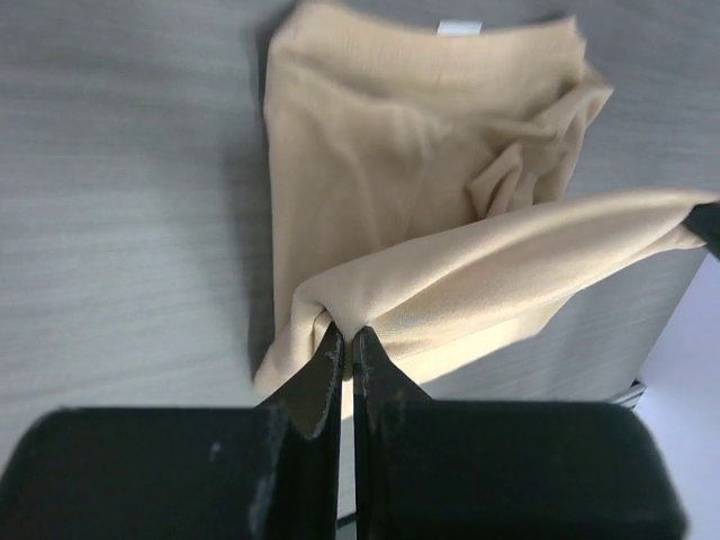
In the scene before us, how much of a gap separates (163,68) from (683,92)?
0.421 meters

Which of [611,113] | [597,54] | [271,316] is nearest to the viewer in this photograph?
[271,316]

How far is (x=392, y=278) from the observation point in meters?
0.155

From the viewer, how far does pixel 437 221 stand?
0.284 meters

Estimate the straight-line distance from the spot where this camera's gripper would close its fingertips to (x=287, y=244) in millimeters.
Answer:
105

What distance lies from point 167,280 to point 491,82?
0.715 feet

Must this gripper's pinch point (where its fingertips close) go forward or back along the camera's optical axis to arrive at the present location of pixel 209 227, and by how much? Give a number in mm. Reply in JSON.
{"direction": "forward", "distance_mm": 75}

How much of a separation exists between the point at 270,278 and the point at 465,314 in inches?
4.78

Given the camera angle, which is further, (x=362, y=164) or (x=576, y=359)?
(x=576, y=359)

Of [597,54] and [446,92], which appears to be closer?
[446,92]

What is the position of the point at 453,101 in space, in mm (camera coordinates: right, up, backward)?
(55, 101, -260)

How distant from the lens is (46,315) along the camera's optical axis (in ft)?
0.670

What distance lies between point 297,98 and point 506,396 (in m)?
0.409

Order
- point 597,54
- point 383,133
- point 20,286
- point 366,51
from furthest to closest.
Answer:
1. point 597,54
2. point 383,133
3. point 366,51
4. point 20,286

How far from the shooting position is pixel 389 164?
25.2cm

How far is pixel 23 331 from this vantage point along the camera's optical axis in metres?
0.202

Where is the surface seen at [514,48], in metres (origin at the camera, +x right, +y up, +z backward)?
(0.092, 0.134, -0.262)

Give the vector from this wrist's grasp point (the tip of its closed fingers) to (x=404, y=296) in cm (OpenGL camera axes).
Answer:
(1.9, 1.0, -0.9)

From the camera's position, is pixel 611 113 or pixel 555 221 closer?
pixel 555 221

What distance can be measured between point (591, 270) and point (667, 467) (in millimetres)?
742

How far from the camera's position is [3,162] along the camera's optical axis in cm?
16.9

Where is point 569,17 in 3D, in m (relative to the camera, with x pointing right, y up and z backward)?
(0.132, 0.162, -0.277)

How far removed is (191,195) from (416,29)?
0.143m

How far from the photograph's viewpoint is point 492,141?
0.281 metres

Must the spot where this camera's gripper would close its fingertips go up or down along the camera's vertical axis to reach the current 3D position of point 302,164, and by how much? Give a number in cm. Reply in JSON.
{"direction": "up", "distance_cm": 7.3}

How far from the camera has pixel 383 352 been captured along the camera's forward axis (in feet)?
0.361

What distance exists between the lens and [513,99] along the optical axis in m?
0.279
